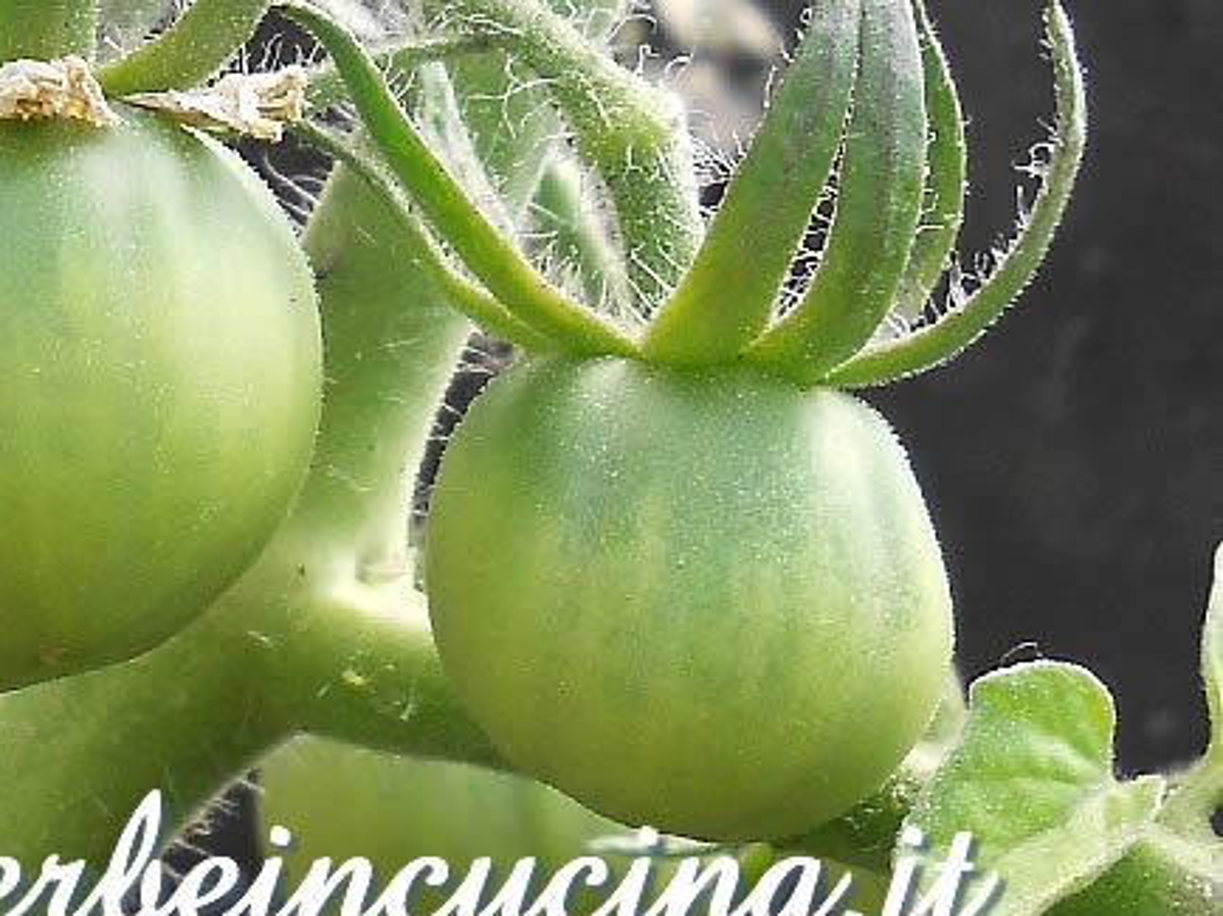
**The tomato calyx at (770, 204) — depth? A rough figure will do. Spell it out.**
twelve centimetres

